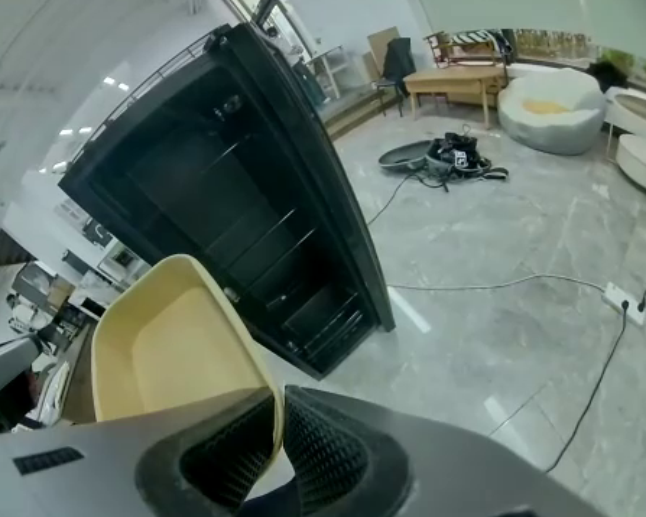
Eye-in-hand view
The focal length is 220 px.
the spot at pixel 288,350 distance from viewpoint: 65.4 centimeters.
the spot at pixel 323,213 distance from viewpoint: 52.0 centimeters.
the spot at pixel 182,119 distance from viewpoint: 32.6 centimeters.
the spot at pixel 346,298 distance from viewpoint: 85.4 centimeters.
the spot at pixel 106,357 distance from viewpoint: 10.7 centimeters.
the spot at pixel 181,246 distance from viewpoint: 41.1 centimeters.
